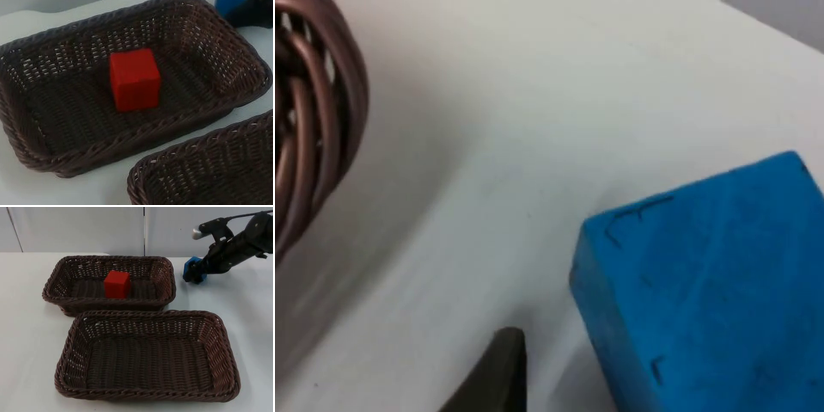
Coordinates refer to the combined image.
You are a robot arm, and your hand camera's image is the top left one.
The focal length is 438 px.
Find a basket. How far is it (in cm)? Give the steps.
Location: (7, 100)
Opposite edges: (2, 123), (242, 37)
Apparent size = sqrt((242 - 2)^2 + (123 - 37)^2) = 255 px
Actual size: about 29.5 cm
Depth = focal length * actual size / apparent size = 438 * 29.5 / 255 = 50.7 cm
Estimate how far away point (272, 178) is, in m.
0.468
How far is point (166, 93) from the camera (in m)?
0.540
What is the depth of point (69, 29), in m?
0.536
